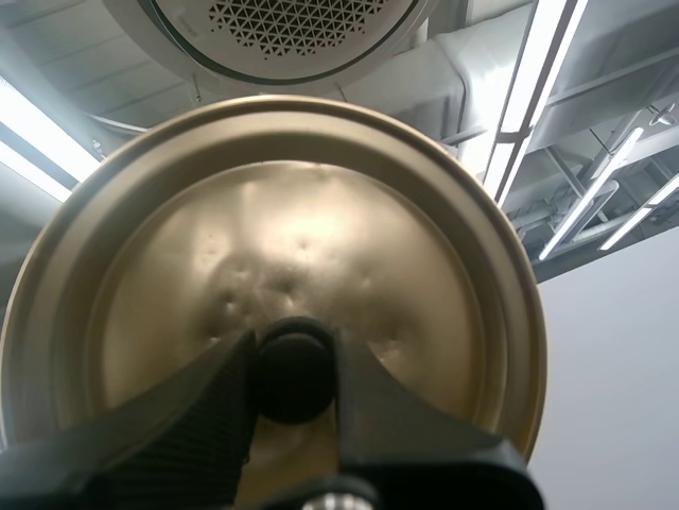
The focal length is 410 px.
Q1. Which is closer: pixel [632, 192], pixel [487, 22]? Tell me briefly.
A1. Looks like pixel [487, 22].

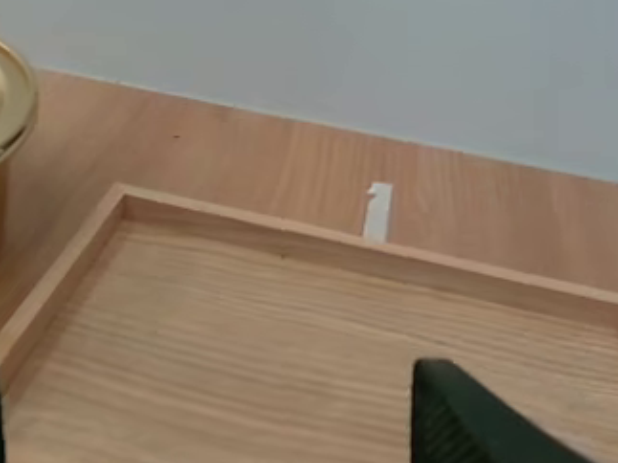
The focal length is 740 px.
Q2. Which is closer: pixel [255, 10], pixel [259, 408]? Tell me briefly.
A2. Looks like pixel [259, 408].

